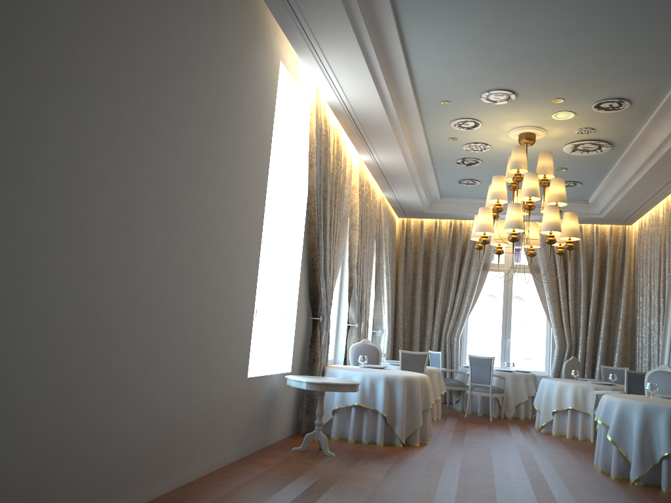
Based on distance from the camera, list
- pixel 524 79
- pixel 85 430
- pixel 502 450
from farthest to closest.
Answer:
pixel 502 450
pixel 524 79
pixel 85 430

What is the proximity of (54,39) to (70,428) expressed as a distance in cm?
207

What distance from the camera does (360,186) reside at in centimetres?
966

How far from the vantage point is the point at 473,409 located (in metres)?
11.1

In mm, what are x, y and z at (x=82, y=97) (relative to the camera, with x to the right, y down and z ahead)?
(-1385, -844, 3178)

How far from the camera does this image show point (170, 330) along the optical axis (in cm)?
419

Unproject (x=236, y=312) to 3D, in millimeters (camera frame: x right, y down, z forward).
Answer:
(-905, 562, 5333)

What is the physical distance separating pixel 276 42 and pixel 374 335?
7.42 metres

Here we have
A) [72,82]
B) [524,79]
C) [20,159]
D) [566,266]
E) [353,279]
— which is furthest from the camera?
[566,266]

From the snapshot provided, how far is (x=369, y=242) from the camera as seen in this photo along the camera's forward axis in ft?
33.7

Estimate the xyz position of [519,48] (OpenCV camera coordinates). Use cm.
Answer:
(189, -209, 598)

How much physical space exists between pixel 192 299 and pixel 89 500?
158 cm

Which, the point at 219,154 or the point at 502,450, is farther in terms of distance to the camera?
the point at 502,450

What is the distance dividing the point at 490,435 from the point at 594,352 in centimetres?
502

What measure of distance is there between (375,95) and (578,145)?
3.55 metres

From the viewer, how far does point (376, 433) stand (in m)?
6.98

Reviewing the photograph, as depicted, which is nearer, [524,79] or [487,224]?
[524,79]

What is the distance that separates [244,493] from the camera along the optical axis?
4.41 metres

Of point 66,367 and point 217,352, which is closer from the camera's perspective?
point 66,367

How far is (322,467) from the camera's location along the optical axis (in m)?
5.50

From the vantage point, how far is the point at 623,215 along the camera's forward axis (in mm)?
11448

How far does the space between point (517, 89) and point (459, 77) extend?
2.52ft

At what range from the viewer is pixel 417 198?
11.5 m
